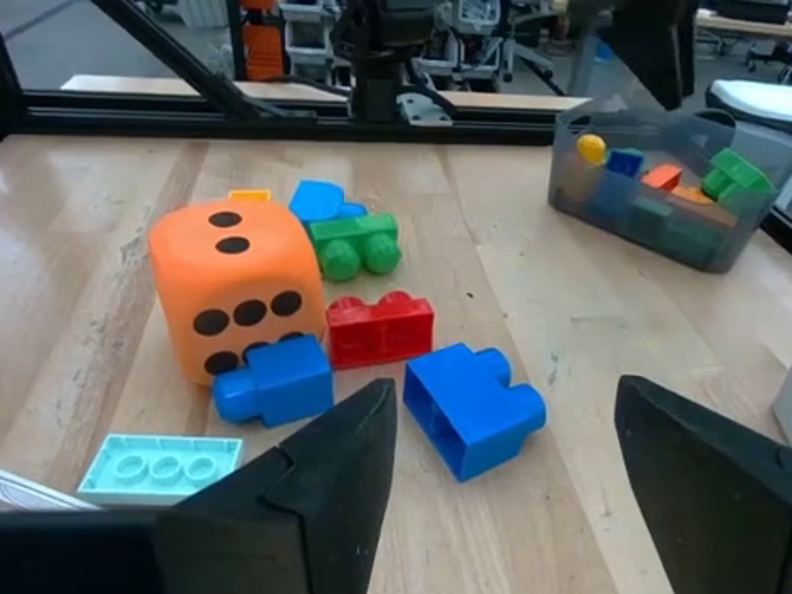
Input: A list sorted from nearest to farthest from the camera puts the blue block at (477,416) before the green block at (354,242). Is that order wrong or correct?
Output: correct
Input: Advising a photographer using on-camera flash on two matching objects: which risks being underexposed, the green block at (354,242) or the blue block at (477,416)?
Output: the green block
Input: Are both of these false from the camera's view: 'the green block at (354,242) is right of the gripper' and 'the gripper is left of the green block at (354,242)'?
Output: yes
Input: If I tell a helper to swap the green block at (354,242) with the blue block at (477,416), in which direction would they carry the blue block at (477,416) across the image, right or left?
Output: left
